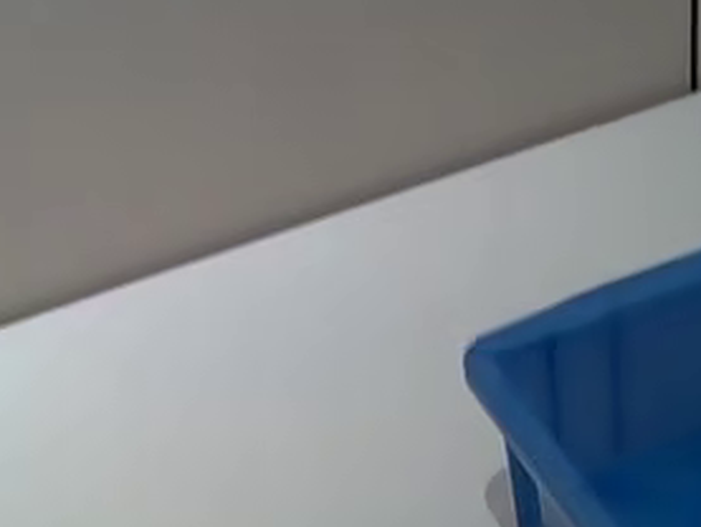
Prompt: Which is farther out, the spot at (517, 153) or the spot at (8, 100)?
Response: the spot at (517, 153)

Prompt: How far is the spot at (423, 122) from the spot at (122, 236), in inches?
Response: 6.7 in

Prompt: If you measured straight from the spot at (203, 234) to the spot at (92, 140) with a ruler, what would you get, in inches?
Response: 3.0 in

Prompt: From this vantage point, how far off is the spot at (122, 236), in inches?
Response: 20.0 in

Prompt: Distance from camera to the spot at (423, 122): does it exceed 50 in? Yes or no?
Response: no

Prompt: Camera distance of the spot at (203, 234), in inches?
Response: 20.6 in

Prompt: What distance is the spot at (289, 110) from the camera at, in inches?
Response: 20.0 in

